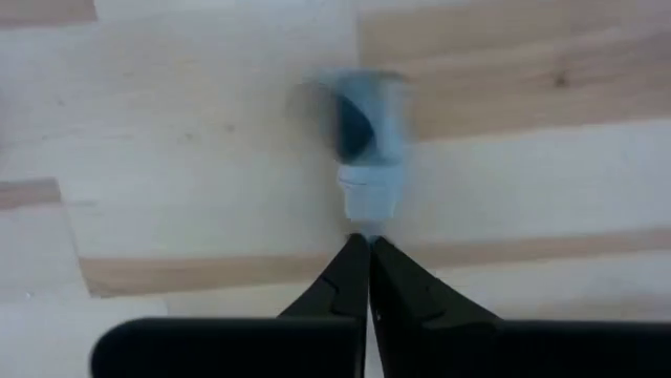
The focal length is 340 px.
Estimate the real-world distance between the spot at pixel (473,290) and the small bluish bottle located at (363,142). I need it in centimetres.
~6.4 cm
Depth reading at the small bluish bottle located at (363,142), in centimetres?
~10.2 cm
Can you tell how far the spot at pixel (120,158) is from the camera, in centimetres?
~10.6 cm
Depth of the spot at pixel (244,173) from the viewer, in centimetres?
~10.8 cm
